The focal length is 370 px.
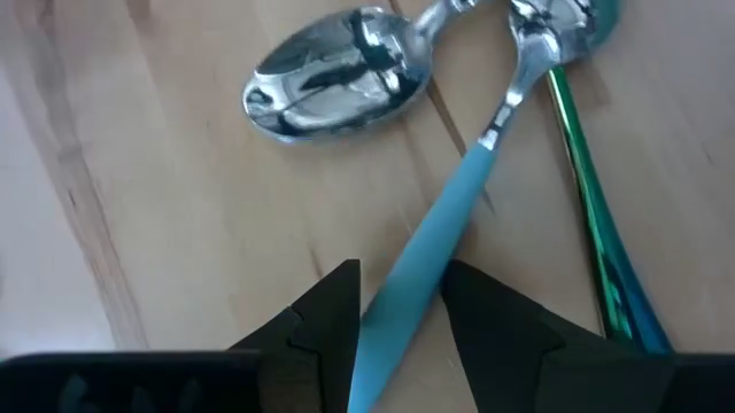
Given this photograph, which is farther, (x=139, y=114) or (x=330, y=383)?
(x=139, y=114)

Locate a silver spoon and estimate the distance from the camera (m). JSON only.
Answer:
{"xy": [339, 75], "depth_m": 0.096}

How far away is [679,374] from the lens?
0.116 feet

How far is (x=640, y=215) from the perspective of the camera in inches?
3.42

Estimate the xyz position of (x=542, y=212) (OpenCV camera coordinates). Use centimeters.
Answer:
(4.2, 0.1, 9.0)

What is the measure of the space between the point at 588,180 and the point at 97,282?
13.6 cm

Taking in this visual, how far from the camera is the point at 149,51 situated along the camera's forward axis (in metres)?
0.11

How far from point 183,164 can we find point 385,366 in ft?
0.25

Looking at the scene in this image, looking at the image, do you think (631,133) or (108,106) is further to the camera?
(108,106)

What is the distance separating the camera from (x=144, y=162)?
0.350 feet

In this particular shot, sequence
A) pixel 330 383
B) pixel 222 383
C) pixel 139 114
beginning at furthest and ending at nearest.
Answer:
pixel 139 114, pixel 330 383, pixel 222 383

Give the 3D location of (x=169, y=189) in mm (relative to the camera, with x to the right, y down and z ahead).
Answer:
(-57, -6, 105)

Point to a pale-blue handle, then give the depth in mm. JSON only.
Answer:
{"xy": [442, 234], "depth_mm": 89}

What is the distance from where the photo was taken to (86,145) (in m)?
0.11

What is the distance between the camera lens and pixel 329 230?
9.8 cm

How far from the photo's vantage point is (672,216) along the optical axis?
86 millimetres

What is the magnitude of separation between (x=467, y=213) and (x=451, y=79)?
3.5 centimetres

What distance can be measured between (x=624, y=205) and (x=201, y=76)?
116mm

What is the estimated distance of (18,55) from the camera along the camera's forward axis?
0.12 meters
